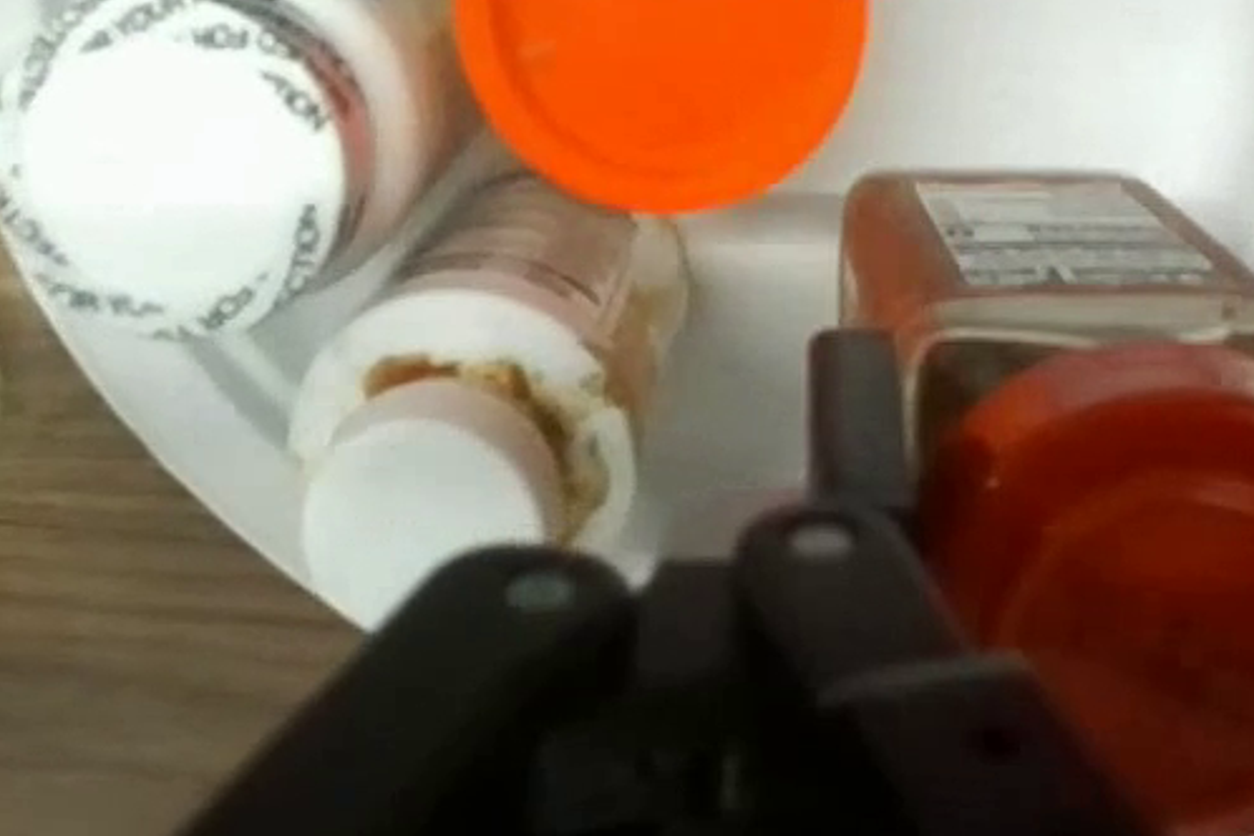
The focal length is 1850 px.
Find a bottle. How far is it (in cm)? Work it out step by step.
Position in the image: (479, 389)
Endpoints: (313, 364), (635, 453)
Size in the image = √((635 - 313)² + (453 - 364)²) = 334 px
Physical size ≈ 3.9 cm
Distance from the camera = focal length · physical size / size in the image = 1850 · 3.9 / 334 = 21.6 cm
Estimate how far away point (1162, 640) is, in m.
0.144
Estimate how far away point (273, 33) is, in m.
0.197
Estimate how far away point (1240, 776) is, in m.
0.145
